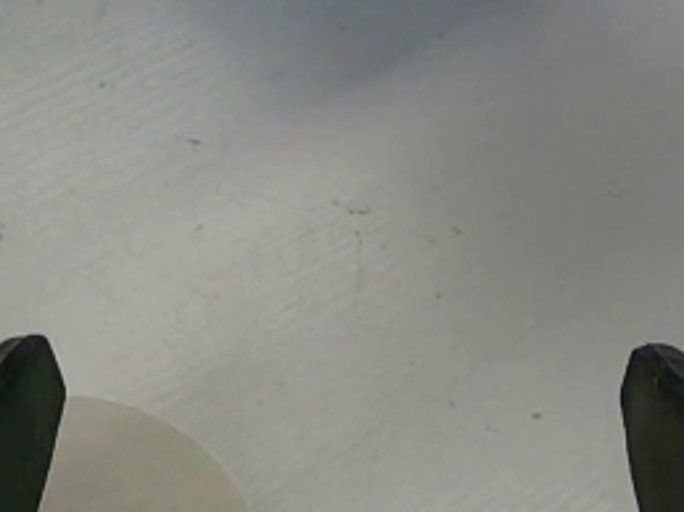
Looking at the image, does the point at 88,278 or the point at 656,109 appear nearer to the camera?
the point at 88,278

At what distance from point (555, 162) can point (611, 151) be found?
0.02 metres

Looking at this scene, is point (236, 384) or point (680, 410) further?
point (236, 384)

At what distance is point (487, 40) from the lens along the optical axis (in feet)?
1.20

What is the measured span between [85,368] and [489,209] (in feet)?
0.46

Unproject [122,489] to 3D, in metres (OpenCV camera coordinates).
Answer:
(-0.061, 0.065, 0.290)

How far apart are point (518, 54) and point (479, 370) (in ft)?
0.38

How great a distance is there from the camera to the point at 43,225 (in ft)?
1.03

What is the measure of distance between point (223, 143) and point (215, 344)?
0.07m

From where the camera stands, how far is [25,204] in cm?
31.5

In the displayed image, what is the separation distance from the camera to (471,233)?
1.128 ft

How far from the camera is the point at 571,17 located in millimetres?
377

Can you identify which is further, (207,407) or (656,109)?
(656,109)

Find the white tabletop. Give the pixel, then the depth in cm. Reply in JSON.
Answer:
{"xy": [421, 109], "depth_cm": 35.3}

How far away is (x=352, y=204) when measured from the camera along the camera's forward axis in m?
0.34

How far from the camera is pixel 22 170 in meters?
0.32

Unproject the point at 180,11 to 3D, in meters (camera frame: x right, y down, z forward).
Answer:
(-0.053, -0.081, 0.344)

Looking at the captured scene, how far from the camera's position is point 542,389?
333 millimetres
